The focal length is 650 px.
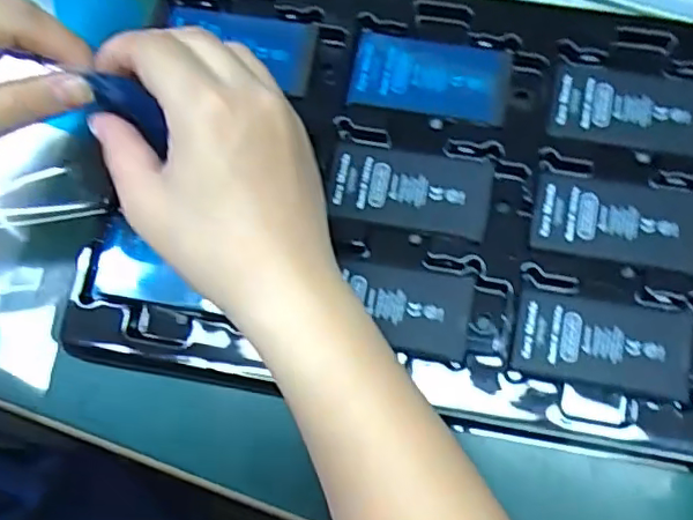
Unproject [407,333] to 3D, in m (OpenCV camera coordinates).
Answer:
(0.031, 0.037, 0.324)

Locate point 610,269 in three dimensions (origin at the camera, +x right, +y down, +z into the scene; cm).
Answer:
(13.2, 0.5, 31.6)

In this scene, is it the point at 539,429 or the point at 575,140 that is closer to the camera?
the point at 539,429

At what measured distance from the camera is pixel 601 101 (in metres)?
0.34

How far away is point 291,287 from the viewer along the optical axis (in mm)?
247

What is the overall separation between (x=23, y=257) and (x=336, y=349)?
22.4cm

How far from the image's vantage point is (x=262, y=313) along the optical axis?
9.75 inches

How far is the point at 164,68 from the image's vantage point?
10.08 inches

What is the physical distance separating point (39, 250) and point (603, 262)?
306 millimetres

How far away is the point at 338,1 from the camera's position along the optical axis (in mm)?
370

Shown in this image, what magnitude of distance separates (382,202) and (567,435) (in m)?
0.15

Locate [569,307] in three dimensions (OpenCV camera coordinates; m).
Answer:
(0.111, 0.024, 0.313)

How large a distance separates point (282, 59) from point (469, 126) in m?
0.11

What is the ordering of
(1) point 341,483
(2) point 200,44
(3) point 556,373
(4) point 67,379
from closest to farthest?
(1) point 341,483 < (2) point 200,44 < (3) point 556,373 < (4) point 67,379

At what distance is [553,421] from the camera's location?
0.985 feet

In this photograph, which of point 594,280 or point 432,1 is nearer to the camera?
point 594,280

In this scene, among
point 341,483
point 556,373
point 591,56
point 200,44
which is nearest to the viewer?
point 341,483

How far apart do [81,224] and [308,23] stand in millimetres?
167

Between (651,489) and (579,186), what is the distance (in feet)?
0.50

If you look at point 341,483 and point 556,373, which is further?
point 556,373

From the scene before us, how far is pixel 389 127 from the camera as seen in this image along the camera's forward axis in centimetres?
35.1

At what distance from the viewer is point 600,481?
292mm

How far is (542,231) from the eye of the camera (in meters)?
0.33
